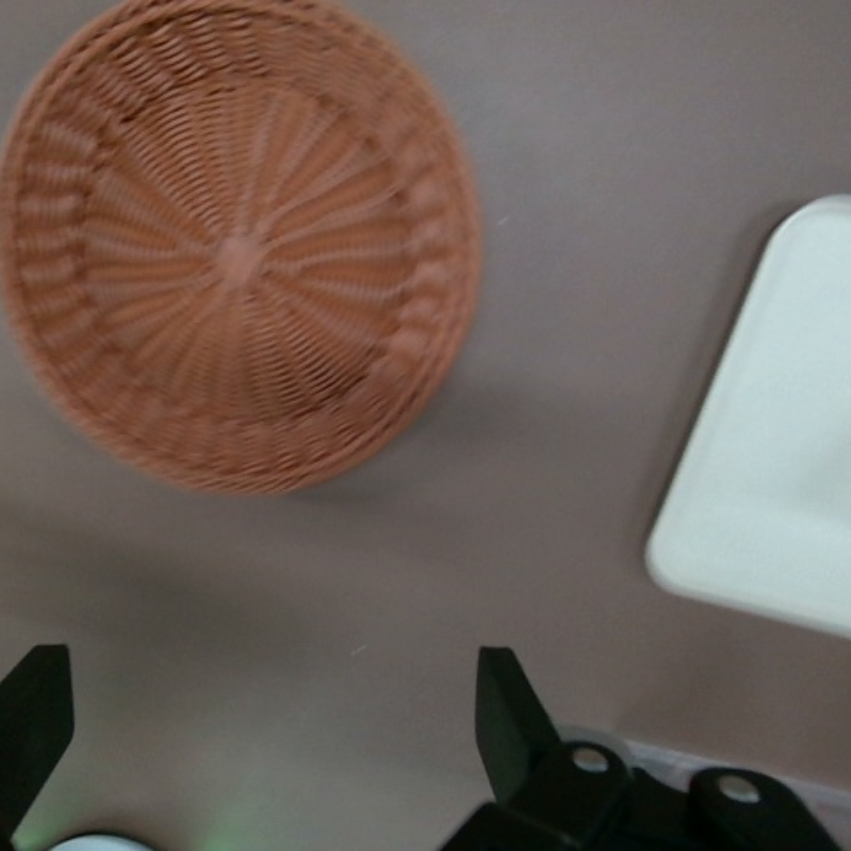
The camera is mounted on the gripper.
Distance the end effector must still advance to draw level with the basket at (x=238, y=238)? roughly 302 mm
What planar nudge makes the fingers point straight at the basket? 45 mm left and 130 mm up
Sideways distance, fingertips to the tray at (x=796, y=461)? 322 mm right
What's the depth of the tray in this frame? roughly 451 mm
